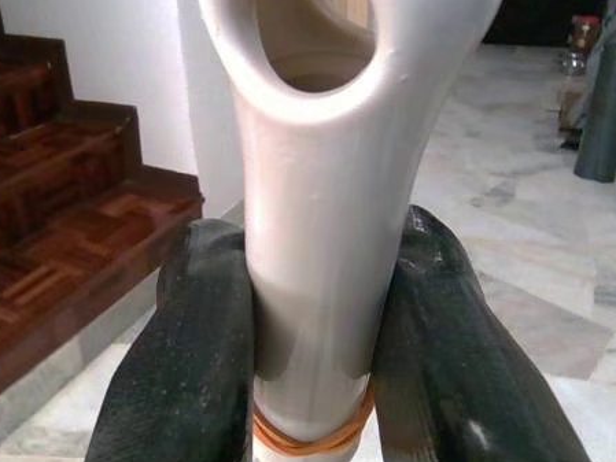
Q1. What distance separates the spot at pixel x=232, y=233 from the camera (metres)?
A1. approx. 0.091 m

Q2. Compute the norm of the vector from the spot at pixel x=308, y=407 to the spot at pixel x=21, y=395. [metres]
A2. approx. 1.070 m

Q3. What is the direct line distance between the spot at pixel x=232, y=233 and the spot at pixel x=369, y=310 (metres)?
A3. approx. 0.026 m

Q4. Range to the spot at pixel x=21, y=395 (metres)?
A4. approx. 0.988 m

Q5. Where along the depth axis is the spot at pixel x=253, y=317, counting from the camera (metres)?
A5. approx. 0.080 m

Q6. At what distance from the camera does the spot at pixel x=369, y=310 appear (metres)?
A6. approx. 0.080 m

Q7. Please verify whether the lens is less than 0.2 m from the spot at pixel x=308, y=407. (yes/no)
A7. yes

